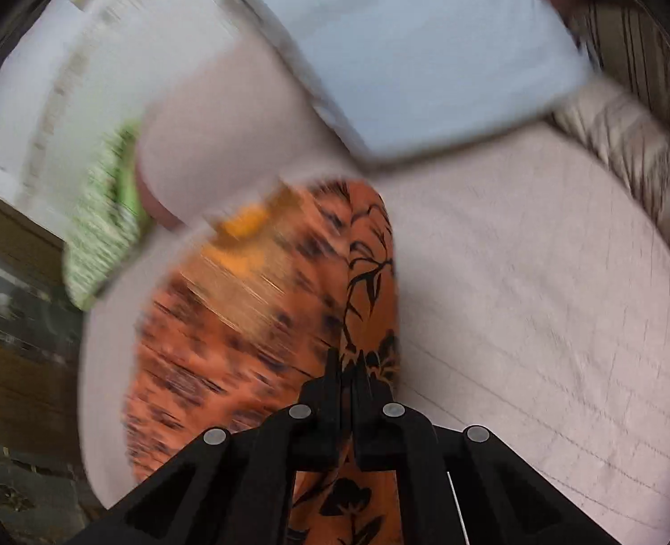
Q: Depth of the light blue cushion located at [425, 58] from the viewer in mm?
A: Somewhere near 212 millimetres.
Q: What's the camera-distance offset of the green patterned cushion located at [107, 219] beyond the pale quilted sofa seat located at [537, 291] in mm?
A: Roughly 269 millimetres farther from the camera.
Q: What's the depth to pixel [226, 106] in mm?
A: About 374 millimetres.
Q: Work out how far pixel [454, 349] is from the camera's viewpoint. [mm]
A: It's 218 millimetres away.
Q: How far is pixel [177, 107] from where the picture was taken in mm?
A: Pixel [177, 107] sits about 405 millimetres away.
Q: Pixel [477, 74] is how far from the camera in mm?
A: Around 208 millimetres.
